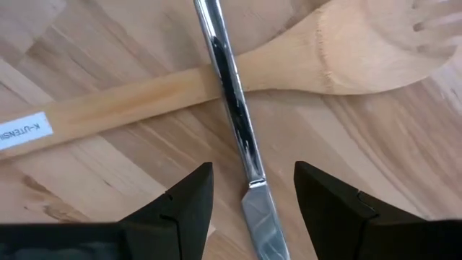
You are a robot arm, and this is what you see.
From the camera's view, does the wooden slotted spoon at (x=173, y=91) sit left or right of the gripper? Left
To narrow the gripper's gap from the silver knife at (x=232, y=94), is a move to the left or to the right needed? Left
